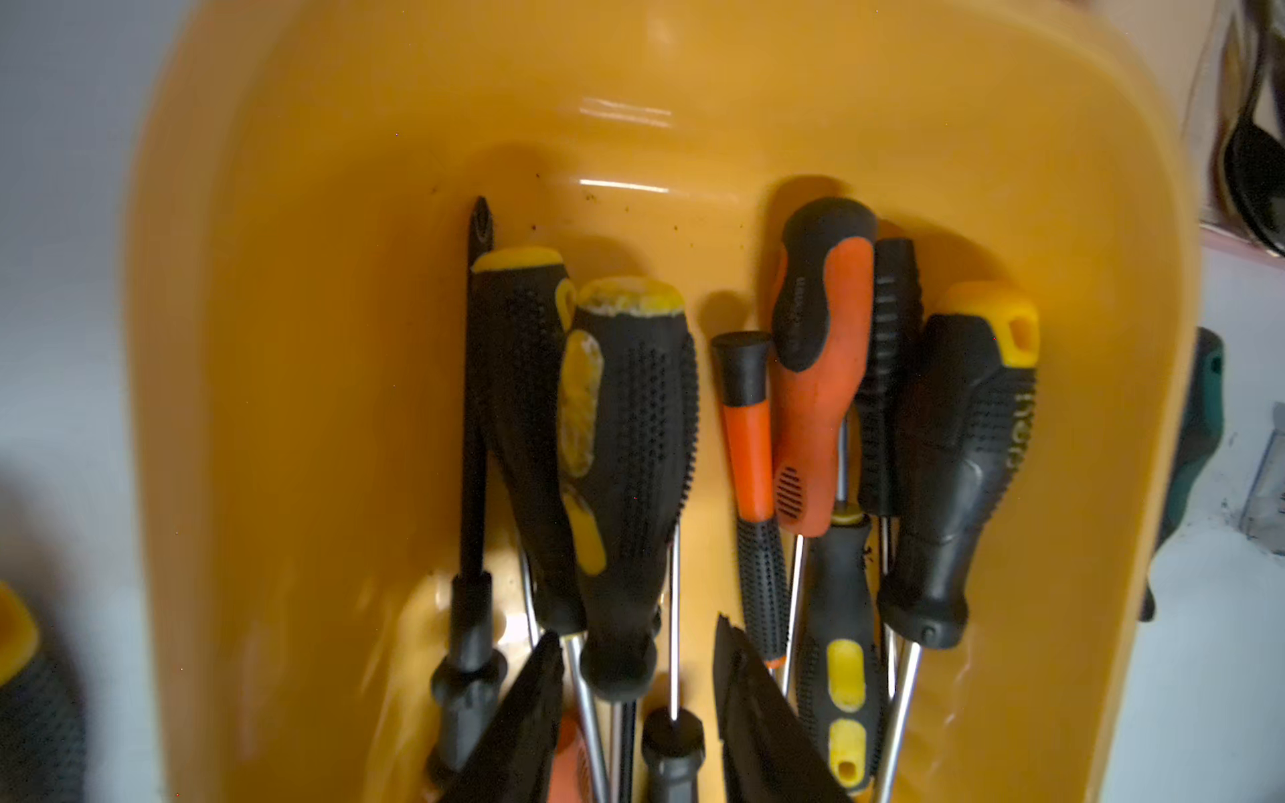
the black-and-yellow screwdriver near (x=626, y=394) length estimate	8 centimetres
the black-and-yellow screwdriver near (x=626, y=394) width, estimated	2 centimetres
viewer distance to the smaller screwdriver near (x=743, y=349)	11 centimetres
camera-to-black-and-yellow screwdriver near (x=626, y=394) distance	7 centimetres
